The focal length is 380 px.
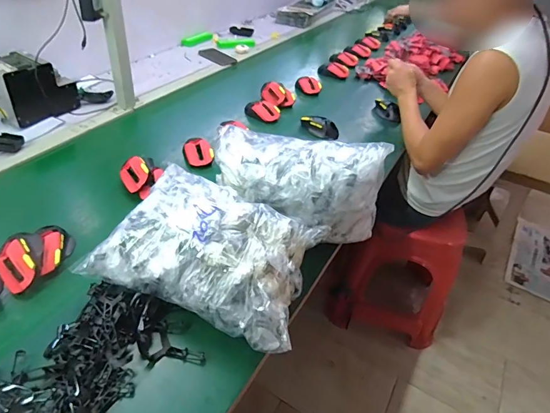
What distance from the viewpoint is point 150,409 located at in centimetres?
48.8

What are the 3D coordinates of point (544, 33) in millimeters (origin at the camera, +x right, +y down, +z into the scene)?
(576, -371, 852)

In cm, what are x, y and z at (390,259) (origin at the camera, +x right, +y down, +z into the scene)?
(36.8, 16.9, 123.6)

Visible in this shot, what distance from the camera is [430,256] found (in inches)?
46.05

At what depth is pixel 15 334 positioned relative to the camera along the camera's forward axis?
52.3cm

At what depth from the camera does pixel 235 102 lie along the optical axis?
1311 millimetres

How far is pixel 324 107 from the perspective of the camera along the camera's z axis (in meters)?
1.208

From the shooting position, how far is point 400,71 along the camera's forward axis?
107.0 cm

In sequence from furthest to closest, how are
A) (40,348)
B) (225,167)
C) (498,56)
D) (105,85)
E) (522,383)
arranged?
1. (522,383)
2. (105,85)
3. (498,56)
4. (225,167)
5. (40,348)

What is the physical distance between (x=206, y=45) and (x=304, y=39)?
509 millimetres

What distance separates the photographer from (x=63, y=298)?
562mm

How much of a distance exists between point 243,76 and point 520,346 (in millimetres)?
1387

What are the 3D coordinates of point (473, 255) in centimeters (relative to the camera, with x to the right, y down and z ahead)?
(86.2, 21.4, 171.1)

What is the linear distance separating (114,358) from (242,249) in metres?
0.229

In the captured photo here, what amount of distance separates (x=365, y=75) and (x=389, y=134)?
0.390 m

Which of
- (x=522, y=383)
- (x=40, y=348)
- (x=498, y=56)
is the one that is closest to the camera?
(x=40, y=348)

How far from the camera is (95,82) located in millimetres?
1129

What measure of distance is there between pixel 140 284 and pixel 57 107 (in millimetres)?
681

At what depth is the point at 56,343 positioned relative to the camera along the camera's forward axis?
1.665 ft

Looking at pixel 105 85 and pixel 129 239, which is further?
pixel 105 85

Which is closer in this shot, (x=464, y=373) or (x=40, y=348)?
(x=40, y=348)

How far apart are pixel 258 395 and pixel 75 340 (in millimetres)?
804

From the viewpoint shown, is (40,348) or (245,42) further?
(245,42)
